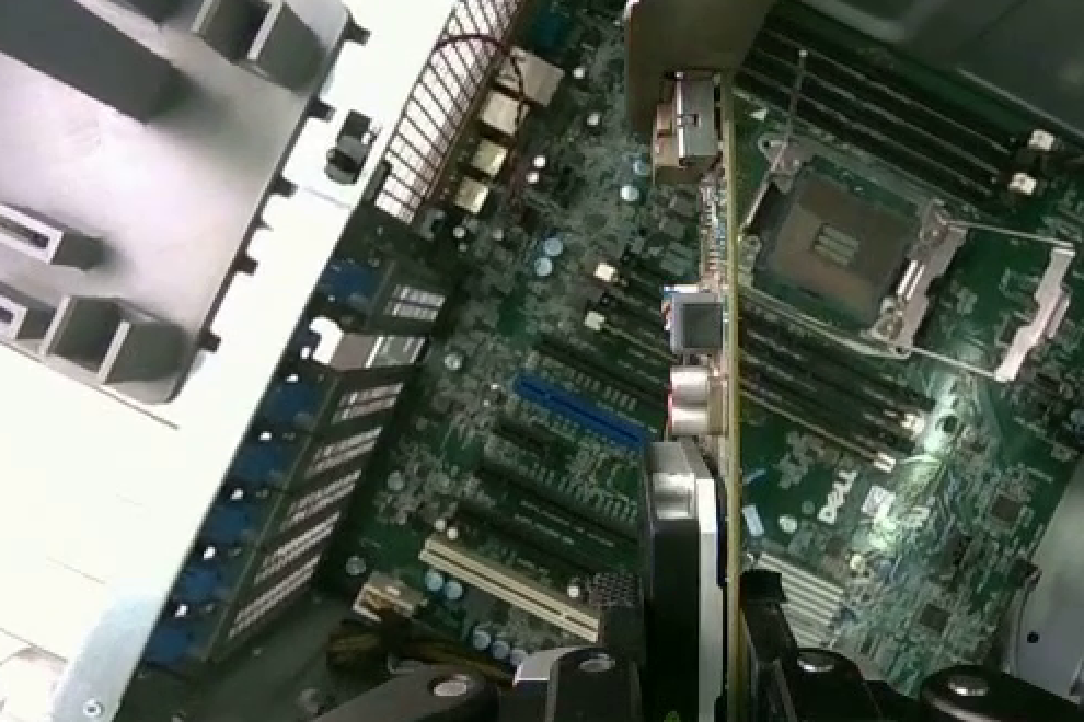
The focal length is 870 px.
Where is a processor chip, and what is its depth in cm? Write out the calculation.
Pixel: (839, 246)
Edge pixels: (782, 223), (894, 273)
Size in pixels = √((894 - 782)² + (273 - 223)²) = 123 px
True size ≈ 5.5 cm
Distance from the camera = focal length · true size / size in pixels = 870 · 5.5 / 123 = 38.9 cm
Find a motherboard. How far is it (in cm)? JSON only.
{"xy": [944, 300], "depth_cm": 38.8}
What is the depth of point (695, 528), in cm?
13.6
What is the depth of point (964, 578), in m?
0.388
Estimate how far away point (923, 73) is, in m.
0.387
